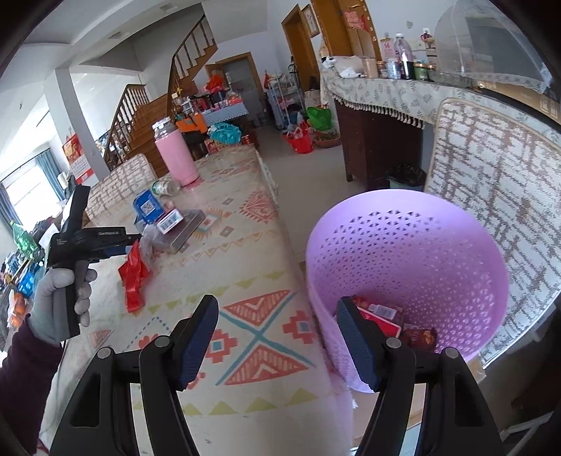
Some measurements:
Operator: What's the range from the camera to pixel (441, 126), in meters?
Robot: about 0.310 m
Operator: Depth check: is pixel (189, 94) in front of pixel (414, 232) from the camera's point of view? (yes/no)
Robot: no
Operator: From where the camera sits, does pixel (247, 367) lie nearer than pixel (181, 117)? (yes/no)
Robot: yes
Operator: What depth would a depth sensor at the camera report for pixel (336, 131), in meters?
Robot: about 2.548 m
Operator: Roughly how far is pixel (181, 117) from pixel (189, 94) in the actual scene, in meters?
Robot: about 0.678 m
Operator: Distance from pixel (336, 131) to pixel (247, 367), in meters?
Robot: about 2.993 m
